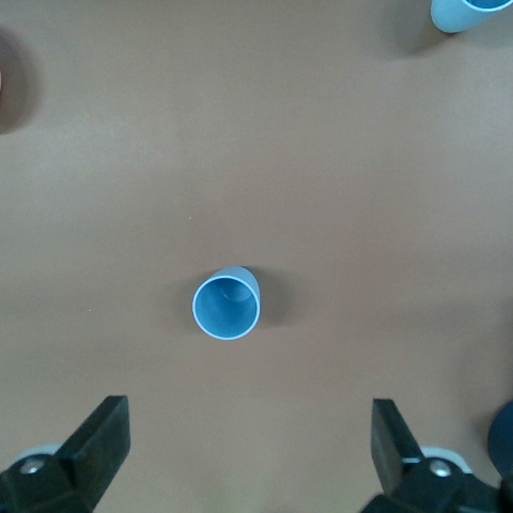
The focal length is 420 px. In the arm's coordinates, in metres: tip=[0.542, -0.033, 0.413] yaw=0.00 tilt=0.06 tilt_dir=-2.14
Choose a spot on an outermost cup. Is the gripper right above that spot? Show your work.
Outermost cup: pixel (228, 298)
Spot straight below the gripper: (280, 250)
Gap right in the picture ≈ -0.075 m
Gap up in the picture ≈ -0.067 m
Picture right, in the arm's axes = (cos(yaw), sin(yaw)) = (cos(0.00), sin(0.00)) = (1.000, 0.000)
Picture up, in the arm's axes = (-sin(yaw), cos(yaw)) = (0.000, 1.000)
Move = gap right × picture right + gap up × picture up = -0.075 × (1.000, 0.000) + (-0.067) × (0.000, 1.000) = (-0.075, -0.067) m
New position = tip + move = (0.542, -0.033) + (-0.075, -0.067) = (0.467, -0.100) m
Distance to move = √((-0.075)² + (-0.067)²) = 0.101 m
Lined up (within 0.02 m)? 0.101 ≥ 0.02, so no
